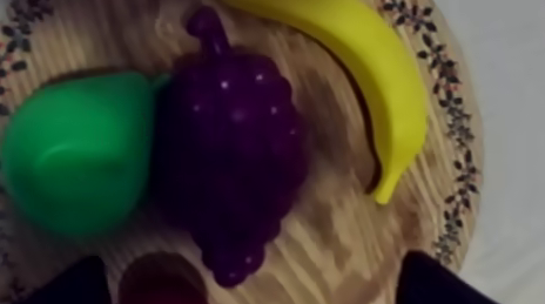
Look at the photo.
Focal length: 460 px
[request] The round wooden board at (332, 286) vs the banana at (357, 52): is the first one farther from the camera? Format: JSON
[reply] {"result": true}
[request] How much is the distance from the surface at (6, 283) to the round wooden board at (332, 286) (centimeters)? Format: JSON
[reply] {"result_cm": 18}
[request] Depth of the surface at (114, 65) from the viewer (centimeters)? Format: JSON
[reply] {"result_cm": 21}
